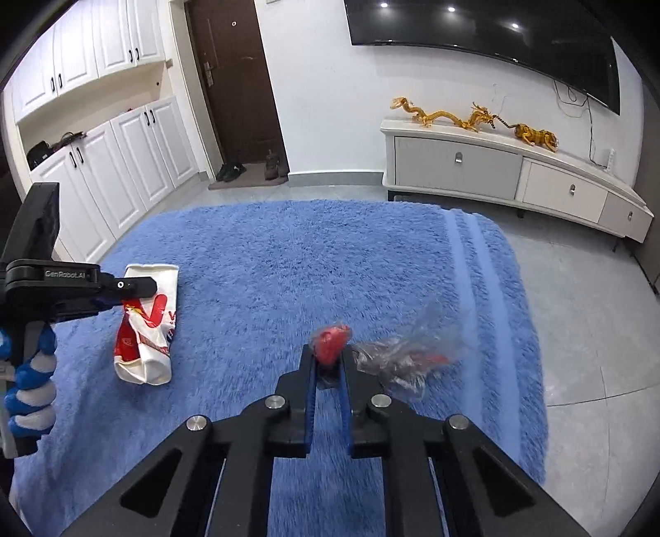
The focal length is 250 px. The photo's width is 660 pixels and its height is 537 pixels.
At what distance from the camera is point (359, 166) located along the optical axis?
129.3 cm

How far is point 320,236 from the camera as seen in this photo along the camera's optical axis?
0.25m

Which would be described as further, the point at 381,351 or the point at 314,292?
the point at 314,292

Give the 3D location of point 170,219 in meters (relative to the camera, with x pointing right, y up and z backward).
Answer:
(-0.263, 0.116, -0.358)

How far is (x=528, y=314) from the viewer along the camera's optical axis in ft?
0.50

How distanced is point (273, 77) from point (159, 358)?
1462 mm

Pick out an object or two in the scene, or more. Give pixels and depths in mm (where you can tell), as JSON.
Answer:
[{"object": "rug", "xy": [288, 264], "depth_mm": 225}, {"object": "white TV cabinet", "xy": [495, 169], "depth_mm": 812}, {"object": "wall TV", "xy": [495, 29]}]

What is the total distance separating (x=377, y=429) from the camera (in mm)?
70

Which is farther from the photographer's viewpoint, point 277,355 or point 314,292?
point 314,292

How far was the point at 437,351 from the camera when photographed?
5.78 inches

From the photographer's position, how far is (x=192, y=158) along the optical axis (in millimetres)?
1872

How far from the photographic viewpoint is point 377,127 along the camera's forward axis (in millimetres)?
1091

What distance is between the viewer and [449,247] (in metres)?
0.21

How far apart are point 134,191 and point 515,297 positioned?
2118mm

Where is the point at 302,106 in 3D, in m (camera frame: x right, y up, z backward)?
(-0.128, 0.970, -1.103)

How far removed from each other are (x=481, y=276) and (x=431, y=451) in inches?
6.55

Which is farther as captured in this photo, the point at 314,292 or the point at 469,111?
the point at 469,111

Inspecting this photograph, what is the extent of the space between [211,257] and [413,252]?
205 millimetres
